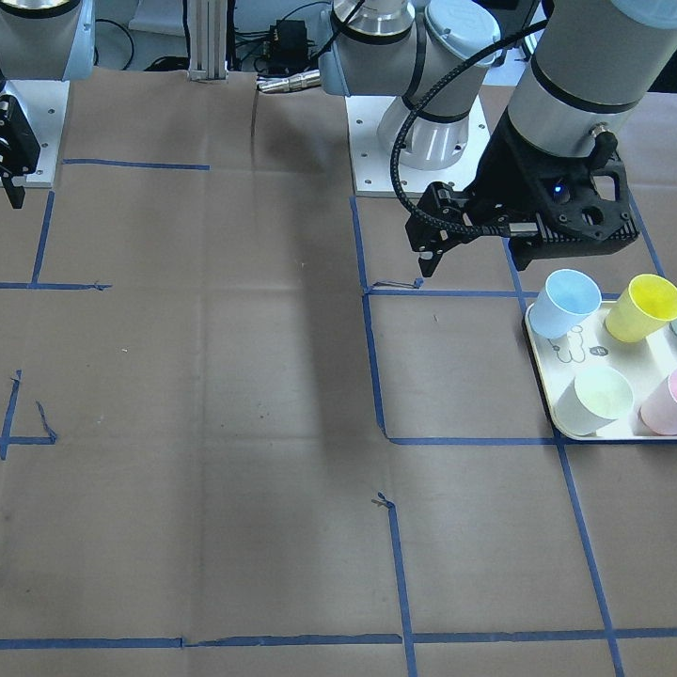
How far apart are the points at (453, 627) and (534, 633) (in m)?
0.094
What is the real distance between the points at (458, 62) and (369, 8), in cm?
15.6
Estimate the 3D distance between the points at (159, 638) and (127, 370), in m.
0.344
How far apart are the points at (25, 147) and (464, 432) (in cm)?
64.4
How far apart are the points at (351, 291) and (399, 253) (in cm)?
11.4
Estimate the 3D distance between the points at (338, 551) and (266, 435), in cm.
17.1
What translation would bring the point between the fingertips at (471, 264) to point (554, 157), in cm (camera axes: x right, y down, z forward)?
0.4, -5.5, -16.1
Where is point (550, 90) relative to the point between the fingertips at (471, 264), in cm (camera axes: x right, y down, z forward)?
-1.5, -8.7, -19.8
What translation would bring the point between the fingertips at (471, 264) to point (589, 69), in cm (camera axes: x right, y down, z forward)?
-0.4, -9.1, -22.3
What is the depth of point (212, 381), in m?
0.899
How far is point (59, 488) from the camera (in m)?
0.816
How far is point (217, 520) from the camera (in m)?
0.803
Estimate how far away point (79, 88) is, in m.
1.165
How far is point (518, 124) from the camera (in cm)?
45.2
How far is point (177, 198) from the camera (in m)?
1.053
